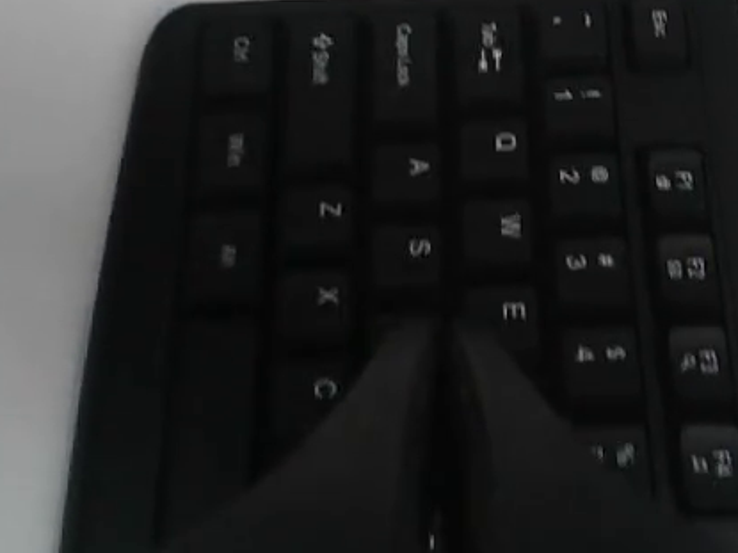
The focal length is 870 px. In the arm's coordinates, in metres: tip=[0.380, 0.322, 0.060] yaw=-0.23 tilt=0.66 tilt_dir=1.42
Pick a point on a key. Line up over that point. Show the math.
Key: pixel (223, 264)
Spot straight below the gripper: (447, 432)
Offset right in the picture ~ -0.047 m
Offset up in the picture ~ 0.033 m
Picture right, in the arm's axes = (cos(yaw), sin(yaw)) = (cos(-0.23), sin(-0.23)) = (0.974, -0.228)
Picture up, in the arm's axes = (-sin(yaw), cos(yaw)) = (0.228, 0.974)
Move = offset right * picture right + offset up * picture up = -0.047 * (0.974, -0.228) + 0.033 * (0.228, 0.974) = (-0.038, 0.043) m
Goal = tip + move = (0.380, 0.322) + (-0.038, 0.043) = (0.342, 0.365) m
Distance to move = sqrt((-0.038)**2 + 0.043**2) = 0.057 m
Lined up before the move (within 0.02 m)? 0.057 >= 0.02, so no
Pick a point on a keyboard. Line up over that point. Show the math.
Keyboard: pixel (527, 162)
Spot straight below the gripper: (447, 432)
Offset right in the picture ~ 0.016 m
Offset up in the picture ~ 0.055 m
Picture right, in the arm's axes = (cos(yaw), sin(yaw)) = (cos(-0.23), sin(-0.23)) = (0.974, -0.228)
Picture up, in the arm's axes = (-sin(yaw), cos(yaw)) = (0.228, 0.974)
Move = offset right * picture right + offset up * picture up = 0.016 * (0.974, -0.228) + 0.055 * (0.228, 0.974) = (0.028, 0.050) m
Goal = tip + move = (0.380, 0.322) + (0.028, 0.050) = (0.408, 0.372) m
Distance to move = sqrt(0.028**2 + 0.050**2) = 0.057 m
Lined up before the move (within 0.02 m)? 0.057 >= 0.02, so no
